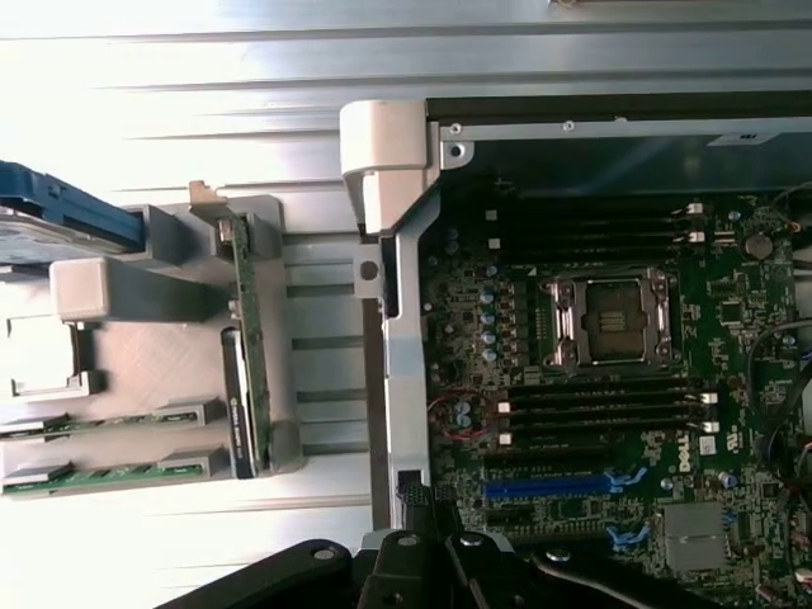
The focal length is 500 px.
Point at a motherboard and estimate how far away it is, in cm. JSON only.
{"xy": [593, 326], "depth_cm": 36.2}
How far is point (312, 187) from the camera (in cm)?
38.4
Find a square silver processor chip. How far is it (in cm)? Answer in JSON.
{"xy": [694, 525], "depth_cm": 35.5}
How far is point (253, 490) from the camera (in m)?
0.372
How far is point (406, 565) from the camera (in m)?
0.094
